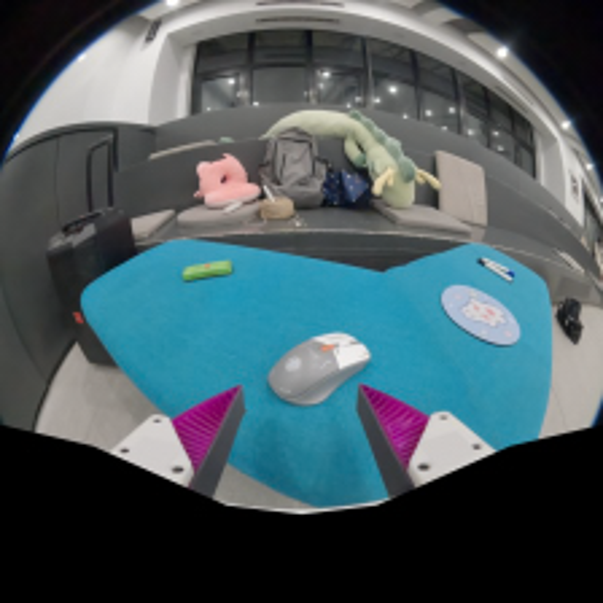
> With a gradient filter shading the lower part of the frame, which of the mouse or the pink toy receives heavier shading? Answer in JSON.
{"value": "the mouse"}
> If an editor dragged the two together until they overlapped, respecting occlusion by depth, which of the pink toy or the mouse would get covered? Answer in JSON.
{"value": "the pink toy"}
> Sorting by position in the frame with the lowest in the image listed first, which of the pink toy or the mouse comes first? Answer in JSON.
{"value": "the mouse"}
